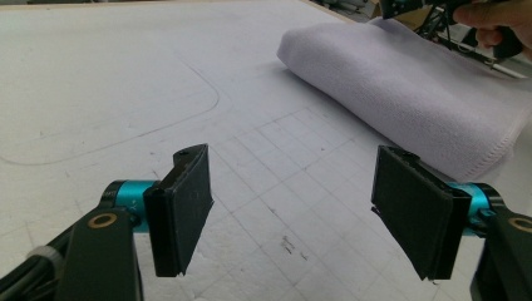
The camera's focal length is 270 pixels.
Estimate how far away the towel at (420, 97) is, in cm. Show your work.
Actual span ~ 19.1 cm
Opposite edges: (282, 37), (514, 139)
Apparent span = sqrt((514 - 282)**2 + (139 - 37)**2) = 253 px
Distance = focal length * actual span / apparent span = 270 * 19.1 / 253 = 20.4 cm
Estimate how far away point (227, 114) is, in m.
0.209
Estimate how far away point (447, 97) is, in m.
0.206
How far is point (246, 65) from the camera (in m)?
0.274
